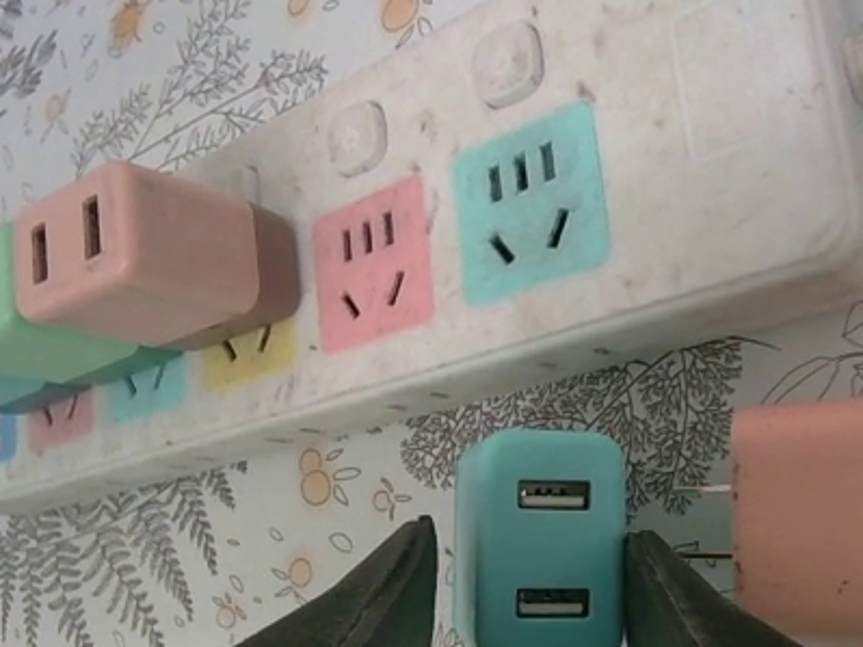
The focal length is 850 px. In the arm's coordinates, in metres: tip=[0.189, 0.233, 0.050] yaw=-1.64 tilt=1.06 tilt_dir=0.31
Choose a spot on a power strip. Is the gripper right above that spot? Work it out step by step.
Power strip: pixel (708, 55)
Spot straight below the gripper: (528, 549)
Gap right in the picture ≈ 0.029 m
Gap up in the picture ≈ 0.087 m
Picture right, in the arm's axes = (cos(yaw), sin(yaw)) = (cos(-1.64), sin(-1.64)) = (-0.069, -0.998)
Picture up, in the arm's axes = (-sin(yaw), cos(yaw)) = (0.998, -0.069)
Move = gap right · picture right + gap up · picture up = 0.029 · (-0.069, -0.998) + 0.087 · (0.998, -0.069) = (0.085, -0.035) m
New position = tip + move = (0.189, 0.233) + (0.085, -0.035) = (0.274, 0.198) m
Distance to move = √(0.085² + (-0.035)²) = 0.092 m
Lined up (within 0.02 m)? 0.092 ≥ 0.02, so no
